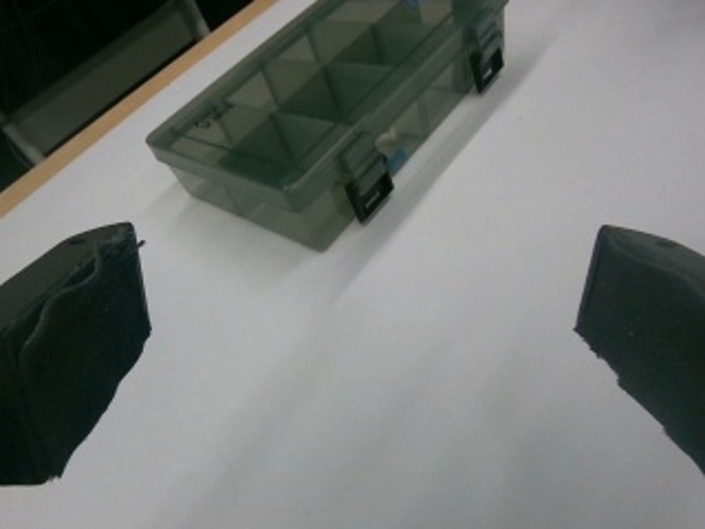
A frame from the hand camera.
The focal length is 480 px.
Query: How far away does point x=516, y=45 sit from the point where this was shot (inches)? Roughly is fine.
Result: 13in
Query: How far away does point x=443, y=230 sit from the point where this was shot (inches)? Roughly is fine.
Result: 9in
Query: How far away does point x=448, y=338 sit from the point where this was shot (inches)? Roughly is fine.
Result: 8in
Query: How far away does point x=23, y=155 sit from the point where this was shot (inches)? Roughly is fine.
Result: 57in
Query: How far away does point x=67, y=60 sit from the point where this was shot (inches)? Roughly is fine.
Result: 61in
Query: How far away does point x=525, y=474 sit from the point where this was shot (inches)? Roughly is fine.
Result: 6in
